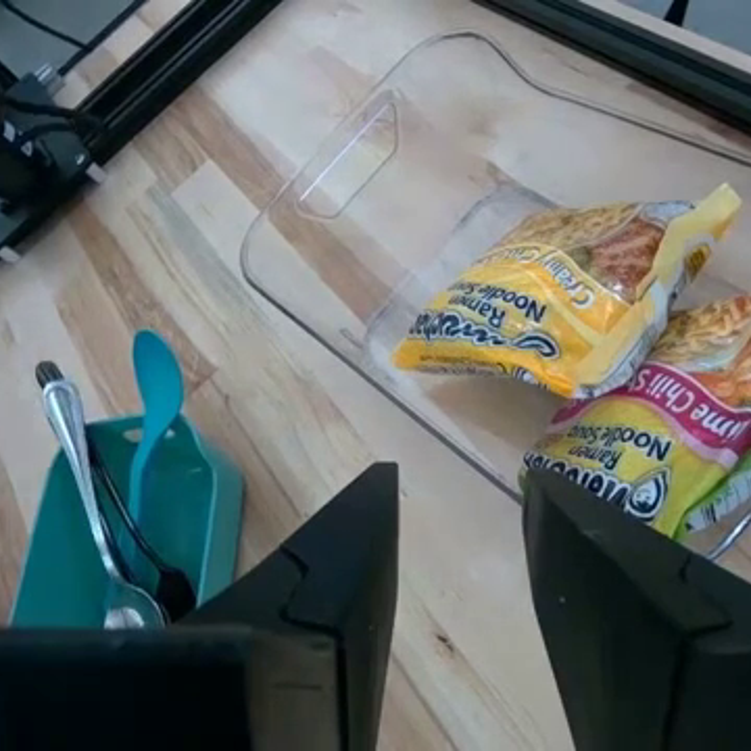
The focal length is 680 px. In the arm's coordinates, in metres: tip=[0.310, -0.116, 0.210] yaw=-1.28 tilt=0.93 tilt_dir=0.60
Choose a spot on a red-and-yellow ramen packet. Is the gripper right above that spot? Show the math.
Red-and-yellow ramen packet: at (689, 439)
Going straight down, the gripper lands at: (622, 653)
Offset right in the picture ≈ 0.040 m
Offset up in the picture ≈ 0.055 m
Picture right, in the arm's axes = (cos(yaw), sin(yaw)) = (cos(-1.28), sin(-1.28)) = (0.287, -0.958)
Picture up, in the arm's axes = (-sin(yaw), cos(yaw)) = (0.958, 0.287)
Move = offset right · picture right + offset up · picture up = 0.040 · (0.287, -0.958) + 0.055 · (0.958, 0.287) = (0.064, -0.023) m
New position = tip + move = (0.310, -0.116) + (0.064, -0.023) = (0.374, -0.139) m
Length of the move = √(0.064² + (-0.023)²) = 0.068 m
Lined up (within 0.02 m)? 0.068 ≥ 0.02, so no
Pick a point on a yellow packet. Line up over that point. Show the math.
Yellow packet: at (551, 316)
Going straight down, the gripper lands at: (622, 653)
Offset right in the picture ≈ 0.000 m
Offset up in the picture ≈ 0.121 m
Picture right, in the arm's axes = (cos(yaw), sin(yaw)) = (cos(-1.28), sin(-1.28)) = (0.287, -0.958)
Picture up, in the arm's axes = (-sin(yaw), cos(yaw)) = (0.958, 0.287)
Move = offset right · picture right + offset up · picture up = 0.000 · (0.287, -0.958) + 0.121 · (0.958, 0.287) = (0.116, 0.035) m
New position = tip + move = (0.310, -0.116) + (0.116, 0.035) = (0.426, -0.081) m
Length of the move = √(0.116² + 0.035²) = 0.121 m
Already lined up (within 0.02 m)? 0.121 ≥ 0.02, so no
